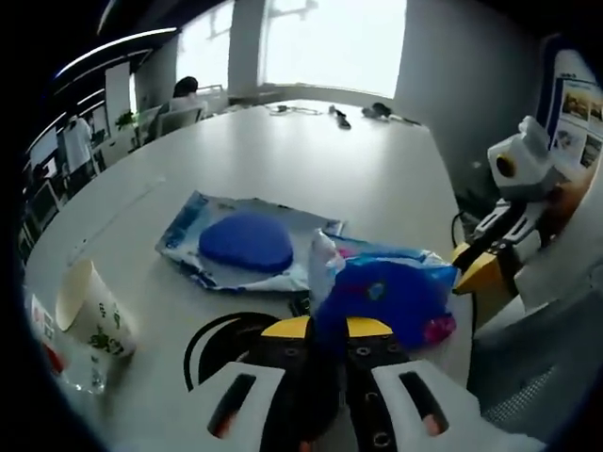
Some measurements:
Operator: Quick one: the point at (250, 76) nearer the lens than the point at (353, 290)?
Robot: No
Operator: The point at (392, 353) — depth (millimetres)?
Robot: 70 millimetres
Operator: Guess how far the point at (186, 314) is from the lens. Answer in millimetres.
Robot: 146 millimetres
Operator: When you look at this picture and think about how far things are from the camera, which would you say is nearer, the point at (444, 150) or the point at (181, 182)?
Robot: The point at (181, 182)
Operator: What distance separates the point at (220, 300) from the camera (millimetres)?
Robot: 162 millimetres
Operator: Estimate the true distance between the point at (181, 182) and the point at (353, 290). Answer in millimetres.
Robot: 388 millimetres
